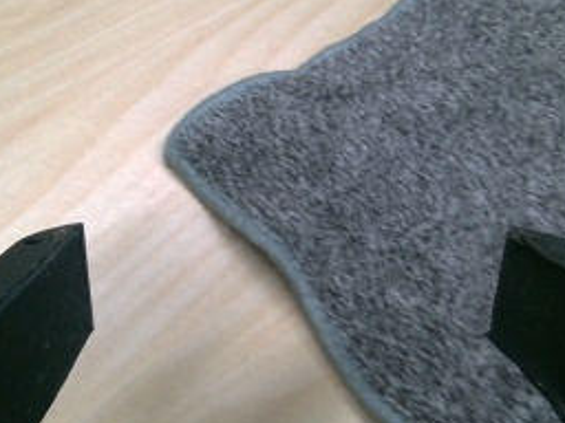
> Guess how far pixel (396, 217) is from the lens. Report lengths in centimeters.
roughly 16.1 cm
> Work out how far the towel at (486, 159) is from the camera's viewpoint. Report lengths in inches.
roughly 7.0 in
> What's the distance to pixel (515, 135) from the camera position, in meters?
roughly 0.186 m
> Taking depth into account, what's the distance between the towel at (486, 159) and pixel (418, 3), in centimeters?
roughly 7.9 cm
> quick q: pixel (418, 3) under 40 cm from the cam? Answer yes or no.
yes
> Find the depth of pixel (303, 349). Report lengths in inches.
roughly 5.4 in
